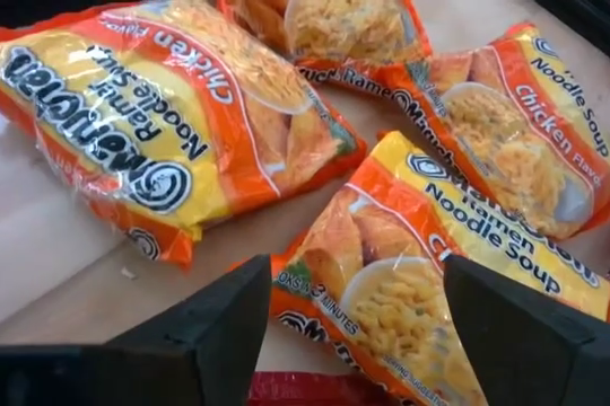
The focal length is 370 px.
| the orange noodle packet at (493, 99) width (real) | 4.8 inches. |
| shallower of the orange Maruchan packet at (181, 124) and the orange noodle packet at (493, 99) | The orange Maruchan packet. |
